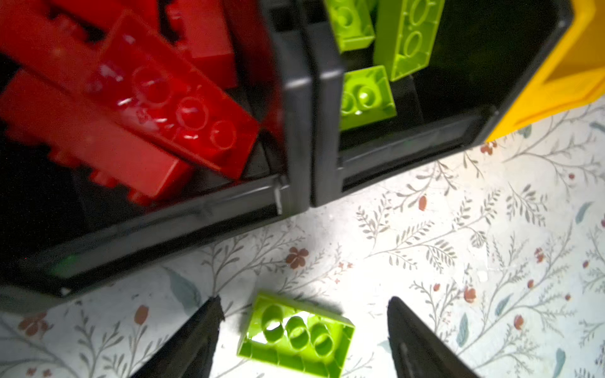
what is distance of the spot at pixel (174, 38) to the camera
[mm] Roughly is fine. Digits only.
108
Can you estimate how far the spot at pixel (378, 179) is from the spot at pixel (298, 136) (mm)? Roughly is fine. Digits only.
61
How far is the spot at pixel (174, 38) located from the spot at pixel (304, 228) (mm)? Roughly is fine. Digits only.
122
